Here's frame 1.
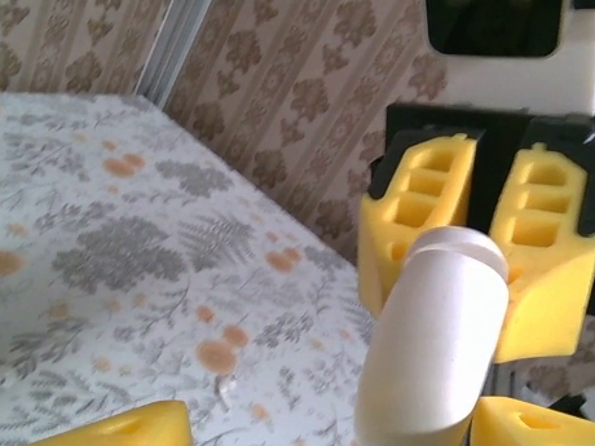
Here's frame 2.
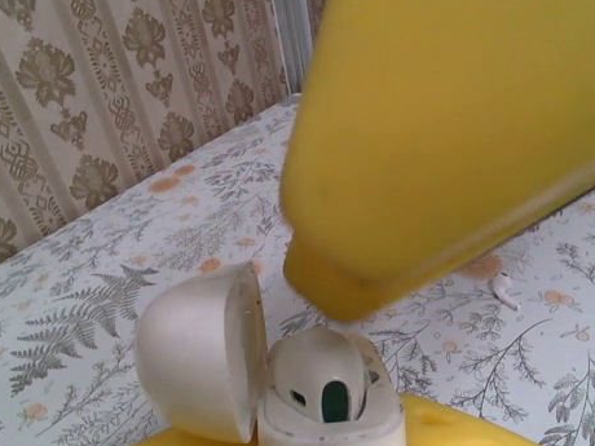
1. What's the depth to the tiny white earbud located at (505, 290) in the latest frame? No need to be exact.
around 38 centimeters
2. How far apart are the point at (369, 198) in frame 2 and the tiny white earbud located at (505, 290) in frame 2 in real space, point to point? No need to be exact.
around 37 centimeters
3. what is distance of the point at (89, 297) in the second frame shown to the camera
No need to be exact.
around 47 centimeters
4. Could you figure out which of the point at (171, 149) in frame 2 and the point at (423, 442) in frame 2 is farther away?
the point at (171, 149) in frame 2
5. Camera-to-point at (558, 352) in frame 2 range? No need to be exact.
around 32 centimeters
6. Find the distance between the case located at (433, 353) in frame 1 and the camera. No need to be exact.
around 8 centimeters
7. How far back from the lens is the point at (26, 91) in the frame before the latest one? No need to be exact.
around 72 centimeters
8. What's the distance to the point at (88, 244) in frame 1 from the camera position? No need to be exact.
around 51 centimeters
